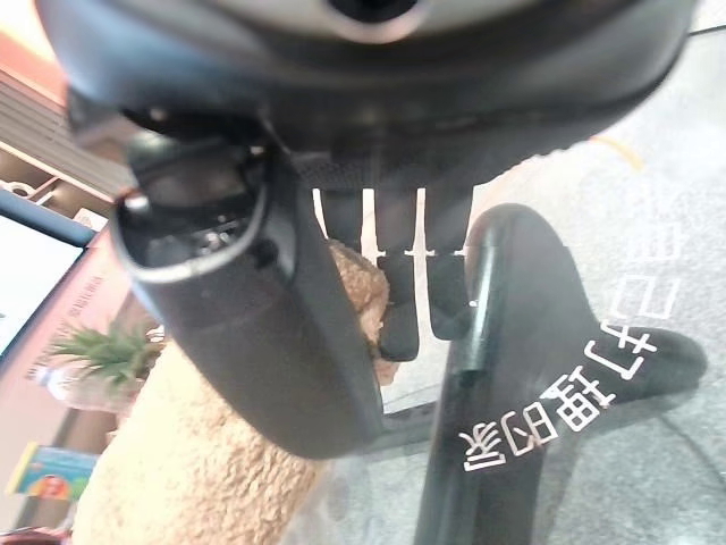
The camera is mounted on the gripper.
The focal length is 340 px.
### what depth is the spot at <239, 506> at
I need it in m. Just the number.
0.096

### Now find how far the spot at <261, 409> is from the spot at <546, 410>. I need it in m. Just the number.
0.152

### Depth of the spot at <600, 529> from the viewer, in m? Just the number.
0.404

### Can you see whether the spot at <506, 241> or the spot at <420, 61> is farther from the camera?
spot at <506, 241>

